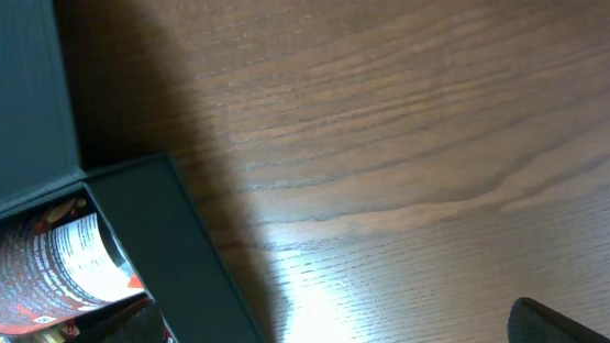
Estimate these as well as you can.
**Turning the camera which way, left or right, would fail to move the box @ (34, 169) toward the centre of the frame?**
Right.

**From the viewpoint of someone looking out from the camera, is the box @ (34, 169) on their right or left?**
Left.

